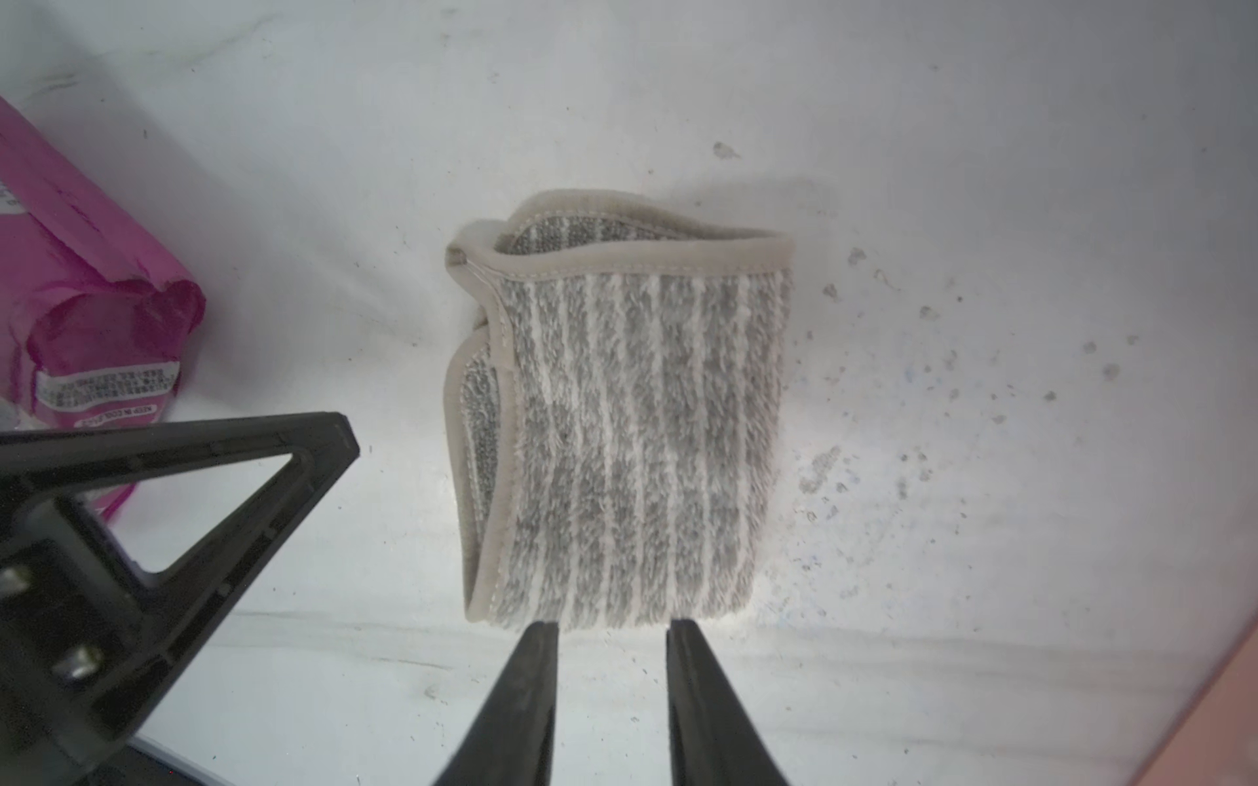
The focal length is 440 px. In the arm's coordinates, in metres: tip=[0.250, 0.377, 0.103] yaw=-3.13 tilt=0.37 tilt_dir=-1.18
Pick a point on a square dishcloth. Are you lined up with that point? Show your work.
Square dishcloth: pixel (632, 436)
Spot straight below the gripper: (647, 511)
Gap right in the picture ≈ -0.006 m
Gap up in the picture ≈ 0.026 m
Picture right, in the arm's axes = (cos(yaw), sin(yaw)) = (cos(-3.13), sin(-3.13)) = (-1.000, -0.012)
Picture up, in the arm's axes = (-sin(yaw), cos(yaw)) = (0.012, -1.000)
Move = gap right * picture right + gap up * picture up = -0.006 * (-1.000, -0.012) + 0.026 * (0.012, -1.000) = (0.006, -0.026) m
New position = tip + move = (0.250, 0.377) + (0.006, -0.026) = (0.256, 0.351) m
Distance to move = sqrt(0.006^2 + (-0.026)^2) = 0.027 m
Lined up (within 0.02 m)? 0.027 >= 0.02, so no
